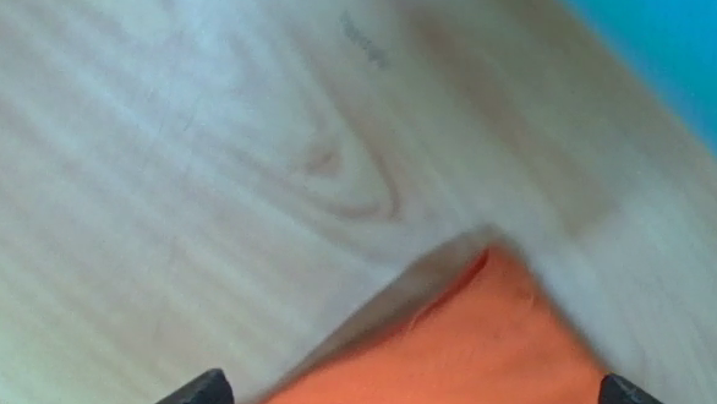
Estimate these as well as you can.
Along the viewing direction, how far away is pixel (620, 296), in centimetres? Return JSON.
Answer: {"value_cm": 18.0}
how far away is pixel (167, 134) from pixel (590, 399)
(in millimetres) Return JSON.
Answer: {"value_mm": 118}
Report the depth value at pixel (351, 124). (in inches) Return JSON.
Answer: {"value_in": 6.8}
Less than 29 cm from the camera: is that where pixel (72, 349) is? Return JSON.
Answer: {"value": true}
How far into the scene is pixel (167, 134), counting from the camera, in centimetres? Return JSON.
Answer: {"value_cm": 17.7}
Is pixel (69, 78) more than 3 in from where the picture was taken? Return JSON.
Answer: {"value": true}
